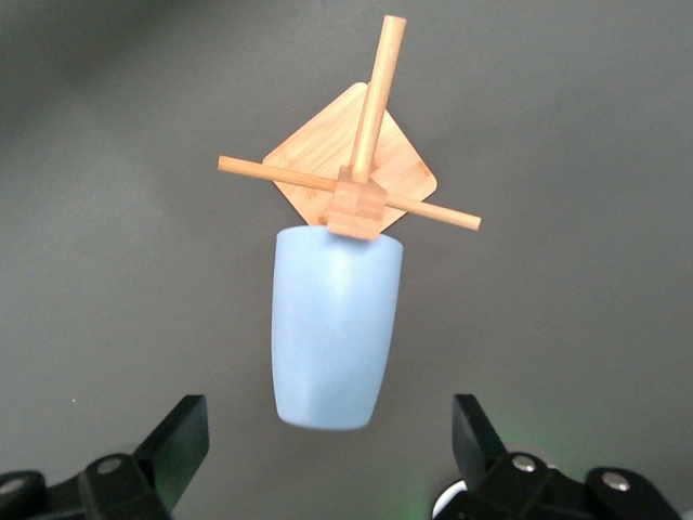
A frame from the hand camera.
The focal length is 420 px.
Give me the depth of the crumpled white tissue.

I don't see any crumpled white tissue in this image.

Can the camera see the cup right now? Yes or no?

Yes.

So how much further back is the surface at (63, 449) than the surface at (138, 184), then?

About 3 inches.

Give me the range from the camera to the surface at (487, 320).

About 23 inches.

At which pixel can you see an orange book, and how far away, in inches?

I can't spot any orange book.

